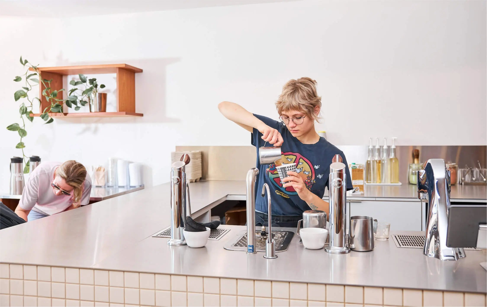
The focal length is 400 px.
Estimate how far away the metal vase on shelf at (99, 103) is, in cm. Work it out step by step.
Endpoints: (97, 92), (97, 112)
Actual span ≈ 16.4 cm
Span in pixels = 112 - 92 = 20 px
Depth = focal length × actual span / span in pixels = 400 × 16.4 / 20 = 328.0 cm
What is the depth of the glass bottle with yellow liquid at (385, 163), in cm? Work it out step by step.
Endpoints: (385, 137), (385, 183)
Actual span ≈ 35.1 cm
Span in pixels = 183 - 137 = 46 px
Depth = focal length × actual span / span in pixels = 400 × 35.1 / 46 = 305.2 cm
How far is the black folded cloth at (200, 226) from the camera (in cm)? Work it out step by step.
Endpoints: (185, 218), (220, 224)
Actual span ≈ 11.2 cm
Span in pixels = √((220 - 185)² + (224 - 218)²) = 36 px
Depth = focal length × actual span / span in pixels = 400 × 11.2 / 36 = 124.4 cm
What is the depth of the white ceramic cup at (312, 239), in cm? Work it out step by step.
Endpoints: (299, 235), (327, 235)
Actual span ≈ 8.4 cm
Span in pixels = 327 - 299 = 28 px
Depth = focal length × actual span / span in pixels = 400 × 8.4 / 28 = 120.0 cm
